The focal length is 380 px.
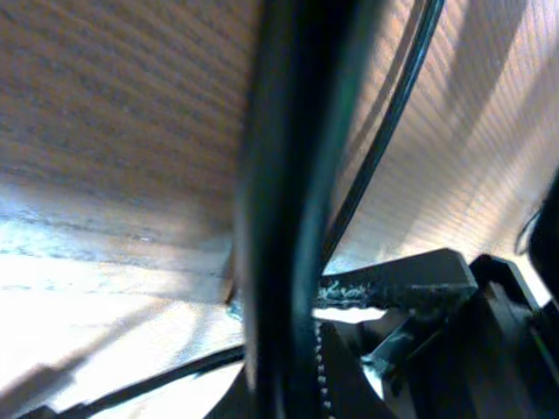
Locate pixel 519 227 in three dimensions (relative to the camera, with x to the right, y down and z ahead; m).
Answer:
(0.277, 0.021, 0.417)

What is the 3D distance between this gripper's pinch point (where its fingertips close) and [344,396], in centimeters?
3.6

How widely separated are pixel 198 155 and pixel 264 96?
0.020 meters

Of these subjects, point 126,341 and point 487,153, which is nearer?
point 126,341

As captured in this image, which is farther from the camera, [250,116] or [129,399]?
[129,399]

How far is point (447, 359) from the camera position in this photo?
0.130 meters

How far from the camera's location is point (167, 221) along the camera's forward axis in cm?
9.1

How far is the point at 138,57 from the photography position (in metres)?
0.066

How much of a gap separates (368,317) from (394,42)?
0.108 m

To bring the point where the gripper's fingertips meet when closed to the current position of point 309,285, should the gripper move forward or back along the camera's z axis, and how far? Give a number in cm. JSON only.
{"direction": "forward", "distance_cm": 3.0}

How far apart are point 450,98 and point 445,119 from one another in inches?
0.40

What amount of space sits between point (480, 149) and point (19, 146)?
193mm

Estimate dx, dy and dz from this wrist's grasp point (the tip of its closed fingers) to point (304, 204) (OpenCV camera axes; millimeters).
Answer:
(3, -35, 21)

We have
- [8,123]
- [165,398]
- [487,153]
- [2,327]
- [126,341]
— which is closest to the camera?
[8,123]

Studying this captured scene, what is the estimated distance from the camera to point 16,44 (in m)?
0.055

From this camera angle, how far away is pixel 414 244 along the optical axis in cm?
21.5

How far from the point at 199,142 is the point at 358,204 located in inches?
2.93

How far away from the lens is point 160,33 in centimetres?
6.5

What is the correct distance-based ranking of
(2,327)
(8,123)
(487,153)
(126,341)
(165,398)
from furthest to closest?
(487,153) → (165,398) → (126,341) → (2,327) → (8,123)

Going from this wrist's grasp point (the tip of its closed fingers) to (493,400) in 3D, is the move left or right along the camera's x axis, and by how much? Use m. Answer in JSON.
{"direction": "right", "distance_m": 0.057}

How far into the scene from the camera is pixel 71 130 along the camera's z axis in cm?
6.6

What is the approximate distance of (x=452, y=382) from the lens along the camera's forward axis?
12.6cm

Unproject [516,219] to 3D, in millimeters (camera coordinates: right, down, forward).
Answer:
(241, 10, 368)

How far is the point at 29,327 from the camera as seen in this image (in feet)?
0.281

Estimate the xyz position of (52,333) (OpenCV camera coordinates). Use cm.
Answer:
(-5.3, 2.9, 9.1)

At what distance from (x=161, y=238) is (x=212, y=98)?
0.119ft

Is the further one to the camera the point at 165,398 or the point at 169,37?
the point at 165,398
